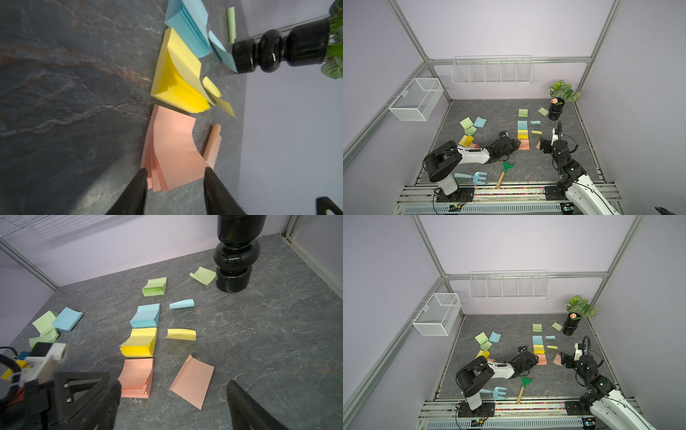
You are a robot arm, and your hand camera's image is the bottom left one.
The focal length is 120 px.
Please tell me the depth of the loose salmon page at (193, 381) as seen from the camera. (in inches)
9.6 in
is the loose salmon page at (193, 381) thinner than 3 in across
(yes/no)
yes
